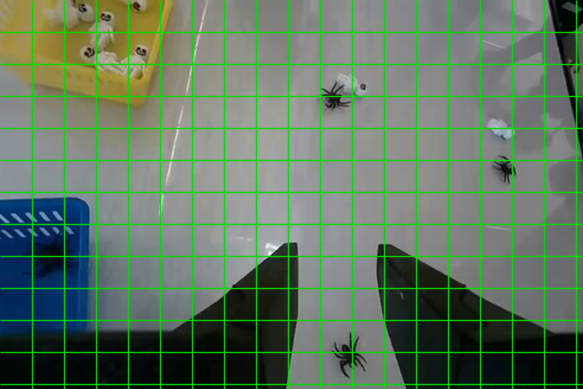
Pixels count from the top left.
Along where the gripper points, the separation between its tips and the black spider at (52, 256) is 118 millimetres.
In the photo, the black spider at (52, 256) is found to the left of the gripper.
